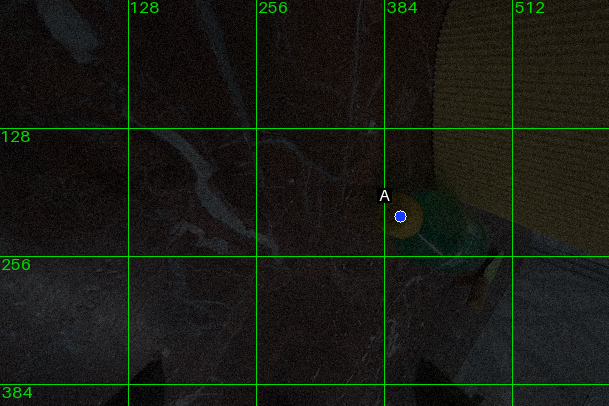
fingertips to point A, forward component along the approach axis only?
12.0 centimetres.
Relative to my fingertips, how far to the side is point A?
Right: 8.2 centimetres.
